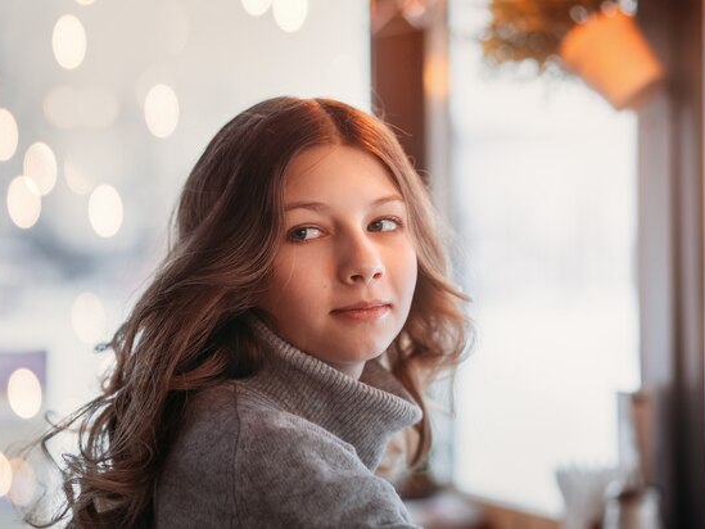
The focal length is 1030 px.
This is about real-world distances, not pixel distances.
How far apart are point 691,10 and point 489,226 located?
2.75 feet

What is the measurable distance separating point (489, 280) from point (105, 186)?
1.03m

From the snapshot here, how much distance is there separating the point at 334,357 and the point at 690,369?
1.50m

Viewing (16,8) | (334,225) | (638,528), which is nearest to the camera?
(334,225)

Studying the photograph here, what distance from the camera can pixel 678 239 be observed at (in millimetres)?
2123

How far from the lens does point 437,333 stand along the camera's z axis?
1028 mm

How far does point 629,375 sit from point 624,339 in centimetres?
8

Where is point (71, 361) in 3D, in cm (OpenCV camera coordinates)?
(-62, 21, 227)

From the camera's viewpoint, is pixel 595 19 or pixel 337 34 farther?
pixel 337 34

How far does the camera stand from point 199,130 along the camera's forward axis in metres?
2.41

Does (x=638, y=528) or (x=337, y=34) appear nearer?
(x=638, y=528)

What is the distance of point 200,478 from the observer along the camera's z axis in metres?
0.71

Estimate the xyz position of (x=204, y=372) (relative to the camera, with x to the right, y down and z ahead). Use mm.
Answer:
(-112, 82, 779)

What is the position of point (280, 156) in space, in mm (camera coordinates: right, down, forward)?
(-56, -84, 798)

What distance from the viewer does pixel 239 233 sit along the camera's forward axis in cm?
81

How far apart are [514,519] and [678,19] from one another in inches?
52.3

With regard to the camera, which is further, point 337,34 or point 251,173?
point 337,34

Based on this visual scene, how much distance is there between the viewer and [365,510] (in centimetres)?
66

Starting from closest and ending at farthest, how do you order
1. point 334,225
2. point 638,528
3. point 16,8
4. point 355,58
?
point 334,225 → point 638,528 → point 16,8 → point 355,58

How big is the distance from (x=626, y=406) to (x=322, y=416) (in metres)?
1.41

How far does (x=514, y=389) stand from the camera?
2682mm

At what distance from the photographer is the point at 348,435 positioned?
790 mm

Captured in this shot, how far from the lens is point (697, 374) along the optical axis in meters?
2.09
